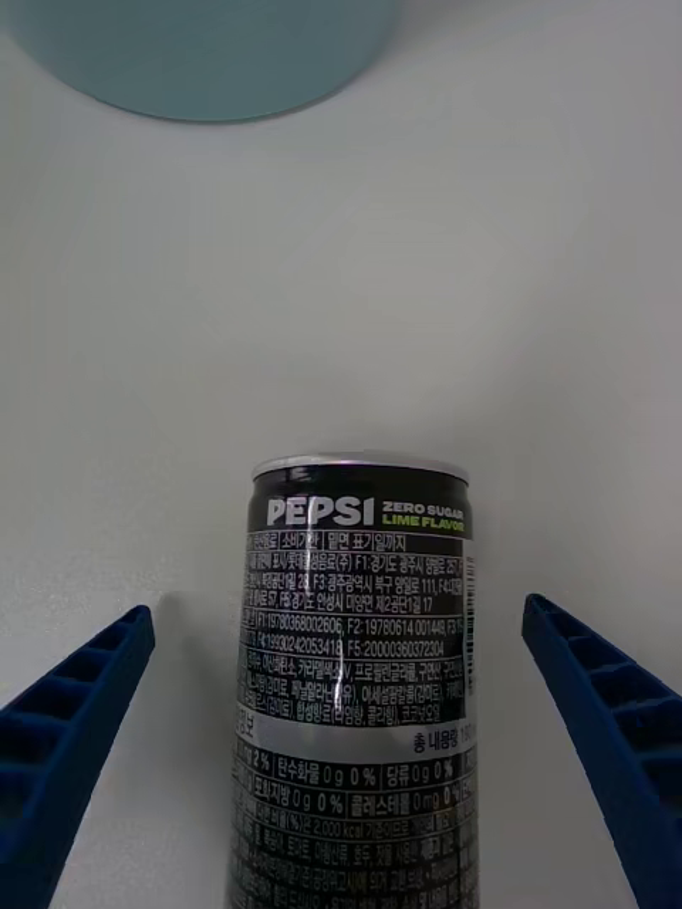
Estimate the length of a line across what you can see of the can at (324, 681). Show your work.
Real size ≈ 4.8 cm
Edge pixels: (237, 681), (473, 681)
Apparent size = 473 - 237 = 236 px
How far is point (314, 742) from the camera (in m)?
0.100
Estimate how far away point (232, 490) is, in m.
0.158
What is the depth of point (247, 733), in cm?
10.9
